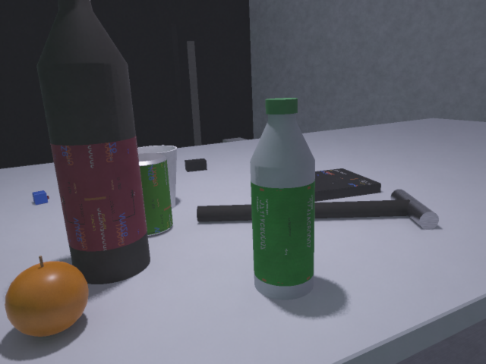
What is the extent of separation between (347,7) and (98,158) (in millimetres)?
3645

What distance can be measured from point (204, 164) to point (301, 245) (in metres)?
0.589

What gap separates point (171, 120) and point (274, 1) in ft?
5.660

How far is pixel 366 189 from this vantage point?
67.2 centimetres

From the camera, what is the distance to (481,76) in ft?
9.524

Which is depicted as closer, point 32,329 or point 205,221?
point 32,329

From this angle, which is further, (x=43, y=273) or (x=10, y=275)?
(x=10, y=275)

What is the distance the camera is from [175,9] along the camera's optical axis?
3.375 metres

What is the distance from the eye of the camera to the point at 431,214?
507 mm

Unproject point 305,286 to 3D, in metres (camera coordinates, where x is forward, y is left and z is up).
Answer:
(0.367, -0.062, -0.104)

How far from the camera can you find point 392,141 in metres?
1.206

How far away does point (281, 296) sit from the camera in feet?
1.190

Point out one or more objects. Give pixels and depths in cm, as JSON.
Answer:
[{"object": "bottle", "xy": [93, 145], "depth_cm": 36.8}, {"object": "block", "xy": [195, 164], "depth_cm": 90.5}]

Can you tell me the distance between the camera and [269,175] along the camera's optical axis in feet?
1.094

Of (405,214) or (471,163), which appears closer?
(405,214)

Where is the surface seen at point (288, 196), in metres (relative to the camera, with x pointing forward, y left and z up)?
(0.335, -0.042, -0.013)

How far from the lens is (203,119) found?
3.829m

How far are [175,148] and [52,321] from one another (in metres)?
0.372
